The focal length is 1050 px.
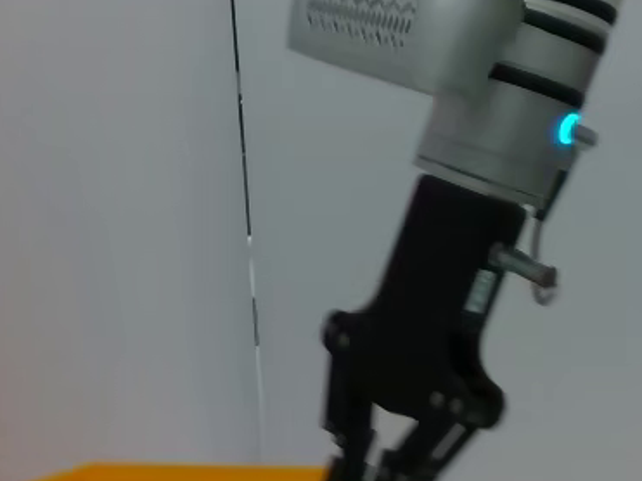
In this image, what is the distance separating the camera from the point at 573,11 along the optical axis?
381 millimetres

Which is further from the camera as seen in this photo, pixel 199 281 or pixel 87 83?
pixel 199 281

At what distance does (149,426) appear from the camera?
79.8 cm

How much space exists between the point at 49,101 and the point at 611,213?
0.439 meters

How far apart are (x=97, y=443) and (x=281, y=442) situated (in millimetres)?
239

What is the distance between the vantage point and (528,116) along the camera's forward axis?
0.382 metres

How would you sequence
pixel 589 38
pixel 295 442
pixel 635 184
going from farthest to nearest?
pixel 295 442
pixel 635 184
pixel 589 38

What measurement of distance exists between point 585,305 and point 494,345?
0.264 ft

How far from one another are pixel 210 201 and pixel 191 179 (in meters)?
0.032

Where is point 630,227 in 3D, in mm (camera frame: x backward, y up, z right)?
(-835, 11, 241)

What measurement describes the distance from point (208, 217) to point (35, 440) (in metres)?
0.281

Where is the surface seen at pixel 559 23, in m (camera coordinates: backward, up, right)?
(-0.380, 0.078, 0.085)

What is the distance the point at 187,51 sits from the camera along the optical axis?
2.972 feet

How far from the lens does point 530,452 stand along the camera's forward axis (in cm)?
85.5

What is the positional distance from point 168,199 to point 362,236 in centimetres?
17.7

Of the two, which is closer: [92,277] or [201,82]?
[92,277]

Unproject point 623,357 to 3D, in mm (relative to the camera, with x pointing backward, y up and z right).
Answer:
(-831, -90, 233)

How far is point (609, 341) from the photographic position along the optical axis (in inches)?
32.91

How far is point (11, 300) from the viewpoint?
675 mm

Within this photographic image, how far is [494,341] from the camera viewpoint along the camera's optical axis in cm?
87.2

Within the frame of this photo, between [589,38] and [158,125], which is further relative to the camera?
[158,125]

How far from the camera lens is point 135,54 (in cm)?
83.2

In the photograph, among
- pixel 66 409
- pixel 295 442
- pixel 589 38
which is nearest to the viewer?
pixel 589 38
